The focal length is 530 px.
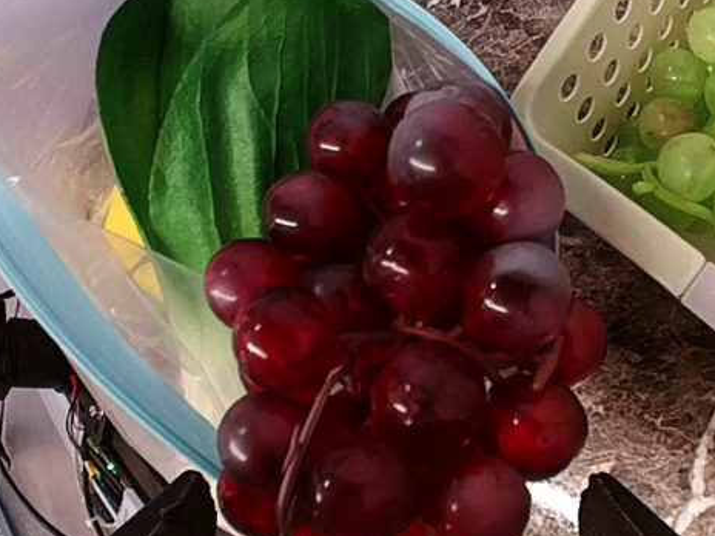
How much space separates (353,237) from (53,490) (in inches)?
21.36

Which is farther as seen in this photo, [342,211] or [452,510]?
[342,211]

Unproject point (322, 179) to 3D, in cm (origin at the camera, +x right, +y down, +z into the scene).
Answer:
(-0.7, -1.8, 10.7)

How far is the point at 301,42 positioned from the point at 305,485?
0.372 feet

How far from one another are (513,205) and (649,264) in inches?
1.59

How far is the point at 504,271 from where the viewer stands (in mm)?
85

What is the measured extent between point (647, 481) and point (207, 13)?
0.727 ft

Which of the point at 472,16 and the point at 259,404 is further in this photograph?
the point at 472,16

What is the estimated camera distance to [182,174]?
0.14 meters

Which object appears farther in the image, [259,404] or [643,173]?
[643,173]

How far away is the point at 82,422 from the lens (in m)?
0.41

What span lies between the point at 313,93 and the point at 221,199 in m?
0.04

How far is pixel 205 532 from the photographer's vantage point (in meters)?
0.09

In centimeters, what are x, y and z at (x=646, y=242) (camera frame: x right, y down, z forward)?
(6.3, -0.5, 10.4)

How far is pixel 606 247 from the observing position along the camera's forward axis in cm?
18.6

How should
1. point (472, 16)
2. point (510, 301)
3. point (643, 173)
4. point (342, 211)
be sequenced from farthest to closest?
point (472, 16) > point (643, 173) > point (342, 211) > point (510, 301)

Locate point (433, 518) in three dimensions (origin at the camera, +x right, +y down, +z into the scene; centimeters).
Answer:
(1.3, 4.5, 8.8)

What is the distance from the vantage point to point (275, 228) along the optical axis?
0.11 meters

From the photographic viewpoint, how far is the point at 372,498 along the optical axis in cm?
8.4

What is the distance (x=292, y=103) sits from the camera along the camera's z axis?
0.14 meters

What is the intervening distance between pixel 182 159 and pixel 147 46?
5.1 cm

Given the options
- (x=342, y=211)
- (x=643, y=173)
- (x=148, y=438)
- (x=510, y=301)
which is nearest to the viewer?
(x=510, y=301)

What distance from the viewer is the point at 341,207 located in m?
0.10
